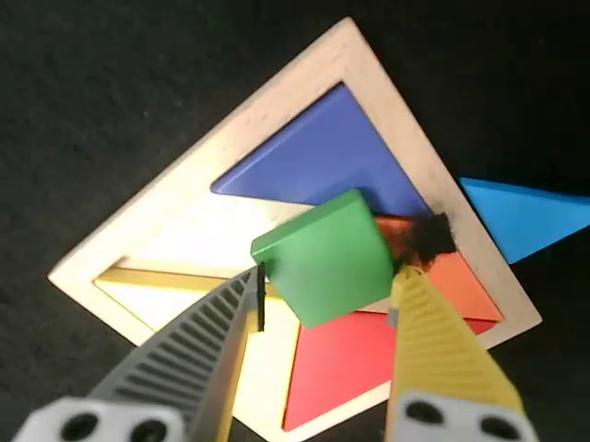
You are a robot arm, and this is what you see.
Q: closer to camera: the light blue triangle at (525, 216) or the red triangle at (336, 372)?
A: light blue triangle
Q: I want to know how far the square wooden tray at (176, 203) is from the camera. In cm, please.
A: 12.1
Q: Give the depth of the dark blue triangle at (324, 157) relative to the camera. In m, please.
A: 0.114
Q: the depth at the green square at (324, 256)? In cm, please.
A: 11.9
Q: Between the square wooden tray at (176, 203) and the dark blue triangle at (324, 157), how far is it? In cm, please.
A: 4.4
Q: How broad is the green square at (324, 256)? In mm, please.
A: 34
